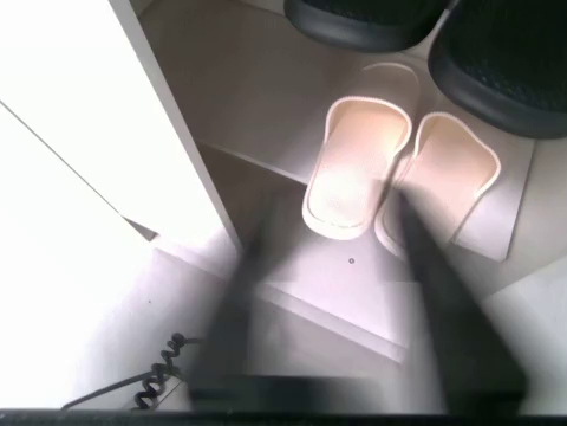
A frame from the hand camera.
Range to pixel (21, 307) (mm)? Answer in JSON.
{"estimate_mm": 757}
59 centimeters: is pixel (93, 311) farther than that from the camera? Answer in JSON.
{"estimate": true}
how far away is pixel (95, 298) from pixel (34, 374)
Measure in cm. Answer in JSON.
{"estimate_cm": 15.8}
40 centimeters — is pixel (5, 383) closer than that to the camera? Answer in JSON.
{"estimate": false}
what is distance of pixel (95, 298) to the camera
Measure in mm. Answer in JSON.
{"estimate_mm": 746}
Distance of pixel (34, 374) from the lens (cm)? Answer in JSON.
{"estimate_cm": 71.1}
